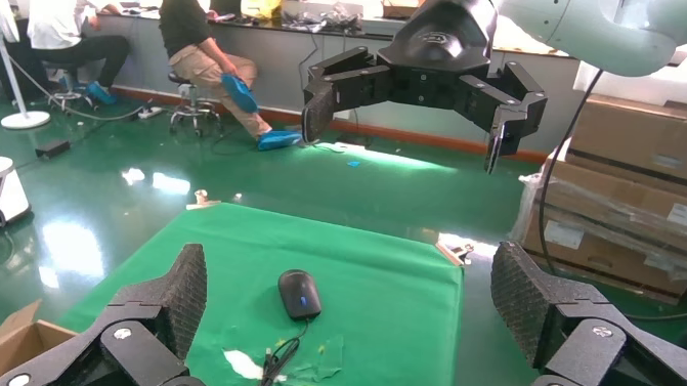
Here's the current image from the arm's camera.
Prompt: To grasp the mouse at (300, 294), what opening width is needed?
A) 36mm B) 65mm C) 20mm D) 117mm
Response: B

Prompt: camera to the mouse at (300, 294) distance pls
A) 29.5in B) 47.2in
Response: A

